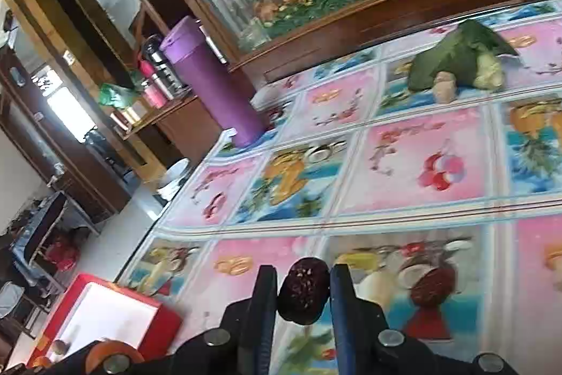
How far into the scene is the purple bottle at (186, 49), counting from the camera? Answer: 41.8 cm
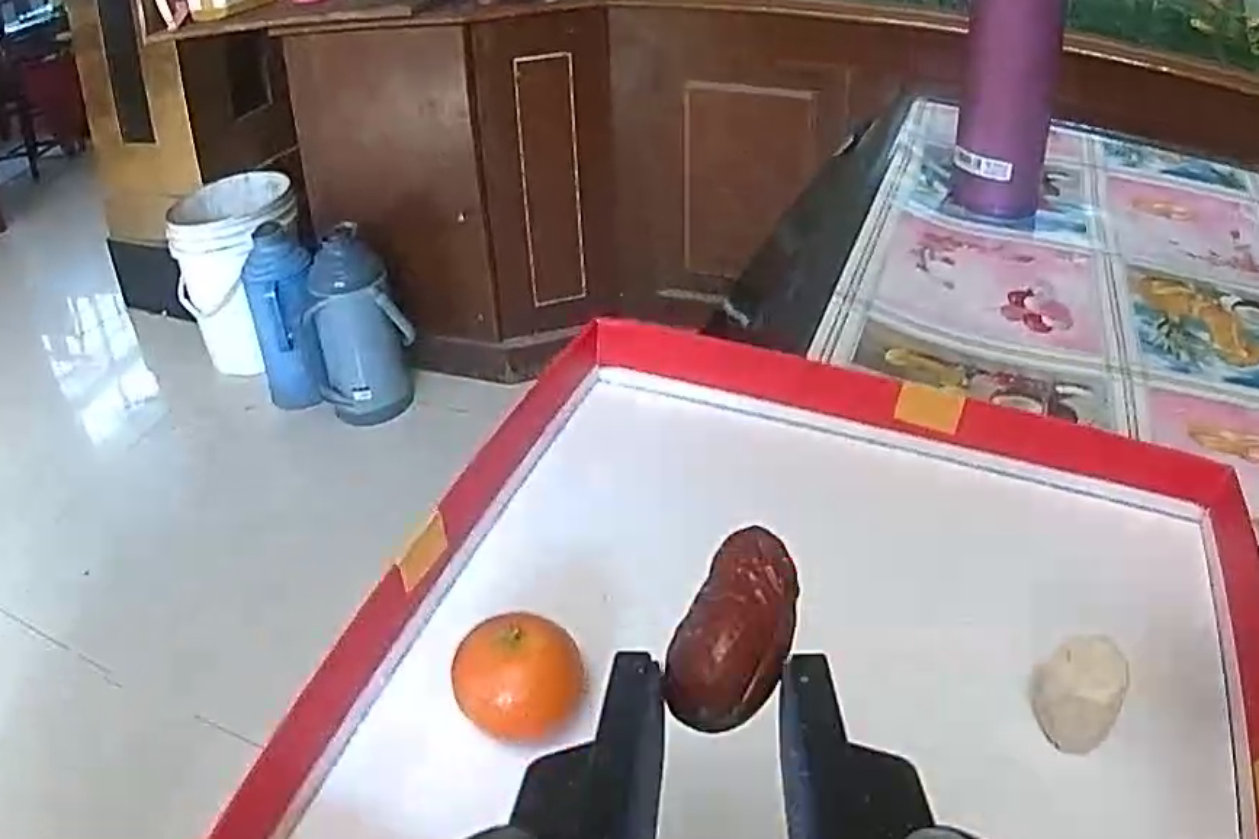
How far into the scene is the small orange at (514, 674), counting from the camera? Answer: 21.0 cm
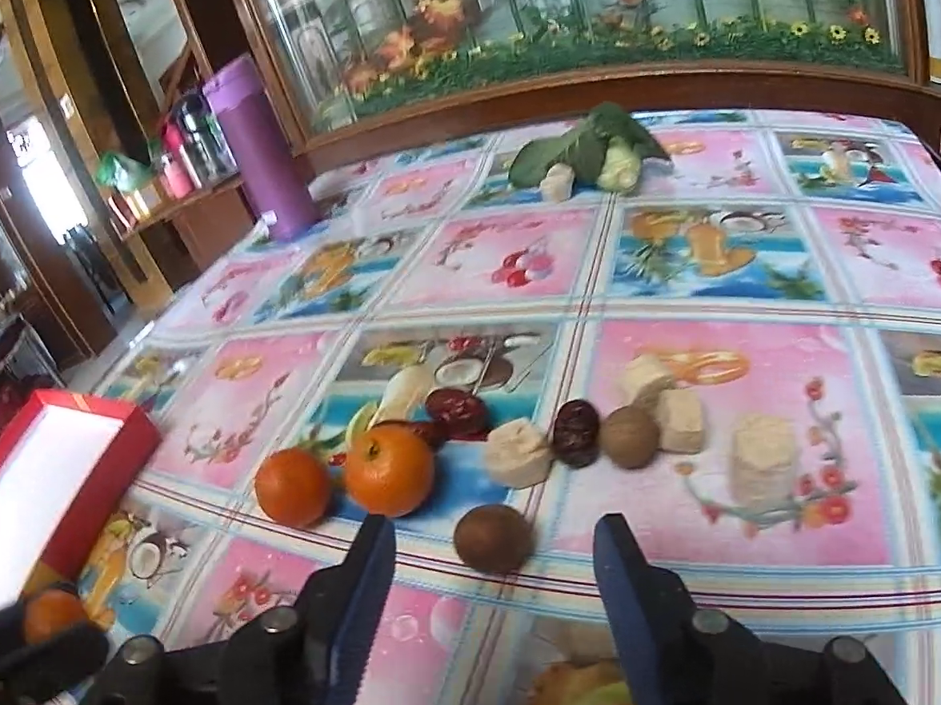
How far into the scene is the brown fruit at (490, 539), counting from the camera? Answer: 14.8 cm
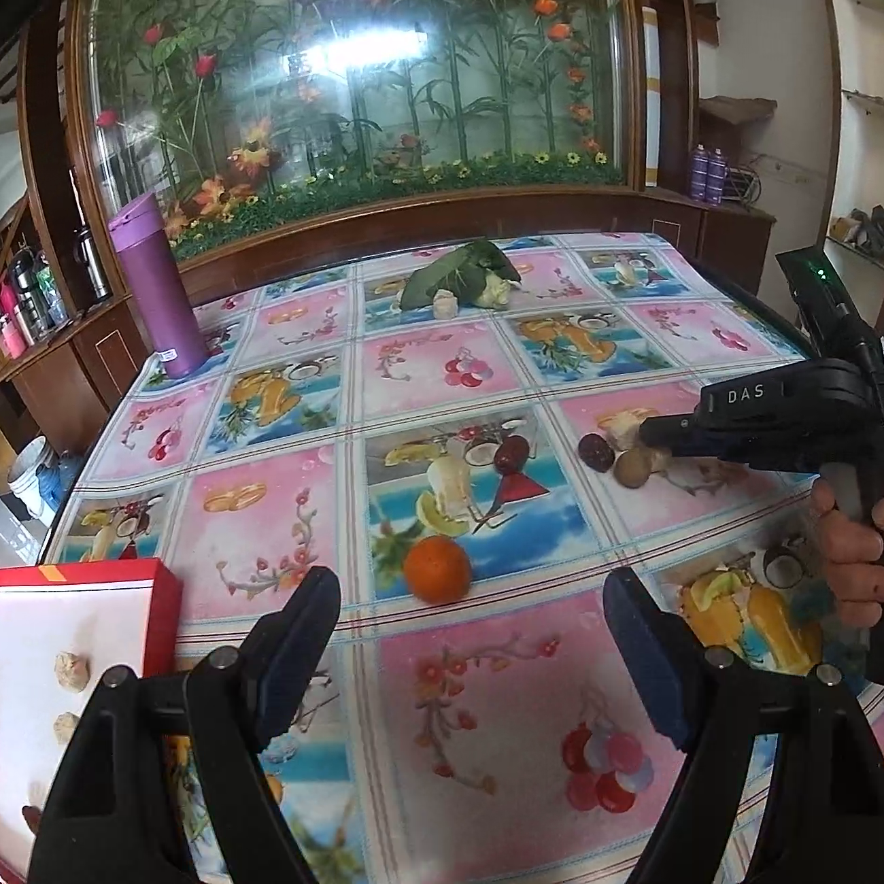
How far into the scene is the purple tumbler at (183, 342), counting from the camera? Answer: 37.8 cm
